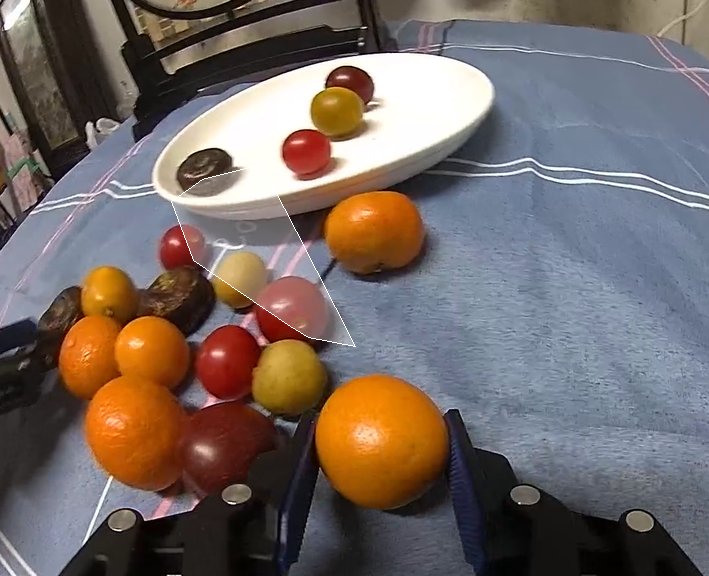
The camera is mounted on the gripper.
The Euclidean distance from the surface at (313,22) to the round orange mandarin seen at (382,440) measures 48 inches.
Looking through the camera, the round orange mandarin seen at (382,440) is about 4 inches away.
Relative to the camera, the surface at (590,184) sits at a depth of 7 inches.
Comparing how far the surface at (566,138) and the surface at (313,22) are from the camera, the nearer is the surface at (566,138).
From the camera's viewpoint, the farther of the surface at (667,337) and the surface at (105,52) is the surface at (105,52).
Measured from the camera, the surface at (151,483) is 4 inches away.
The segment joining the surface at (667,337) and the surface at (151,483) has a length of 8 inches.
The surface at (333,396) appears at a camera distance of 4 inches.
